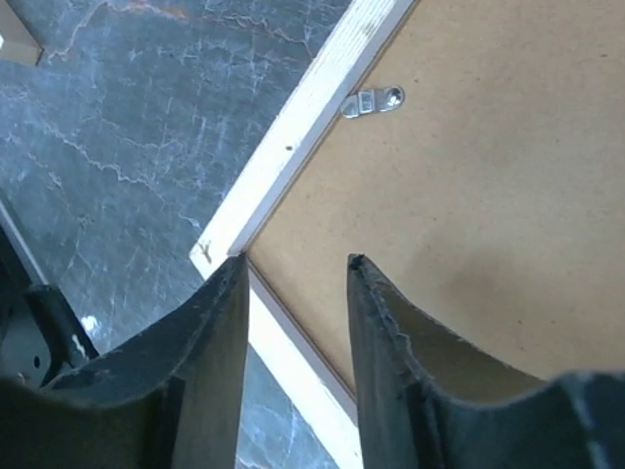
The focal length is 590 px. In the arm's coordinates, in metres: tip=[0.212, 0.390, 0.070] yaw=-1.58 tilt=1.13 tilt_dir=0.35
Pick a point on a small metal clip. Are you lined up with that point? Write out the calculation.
Small metal clip: at (376, 99)
Where the gripper would land if it went straight down: (391, 270)
Error right in the image ~ -0.003 m
Error up in the image ~ 0.056 m
Image right, in the arm's axes = (cos(yaw), sin(yaw)) = (cos(-1.58), sin(-1.58)) = (-0.009, -1.000)
Image up, in the arm's axes = (-sin(yaw), cos(yaw)) = (1.000, -0.009)
Move = error right * image right + error up * image up = -0.003 * (-0.009, -1.000) + 0.056 * (1.000, -0.009) = (0.056, 0.002) m
Target = tip + move = (0.212, 0.390) + (0.056, 0.002) = (0.268, 0.392) m
Distance to move = sqrt(0.056**2 + 0.002**2) = 0.056 m
Lined up (within 0.02 m)? 0.056 >= 0.02, so no
